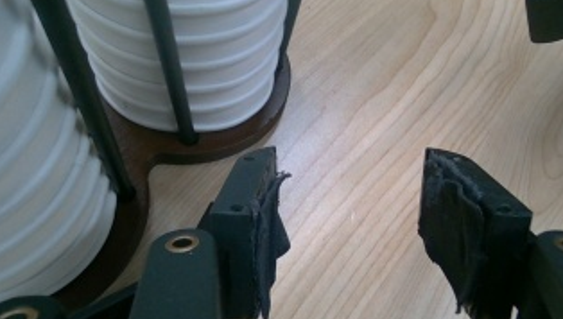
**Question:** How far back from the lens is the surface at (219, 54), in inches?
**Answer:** 5.9 in.

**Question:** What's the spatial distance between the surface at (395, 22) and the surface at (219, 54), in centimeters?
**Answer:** 16.5 cm.

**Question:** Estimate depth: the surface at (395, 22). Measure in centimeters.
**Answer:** 26.7 cm.

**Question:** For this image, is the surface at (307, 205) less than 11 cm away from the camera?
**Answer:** No.

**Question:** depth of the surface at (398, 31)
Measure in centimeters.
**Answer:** 26.3 cm.

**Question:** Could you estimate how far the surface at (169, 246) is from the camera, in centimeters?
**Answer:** 7.2 cm.

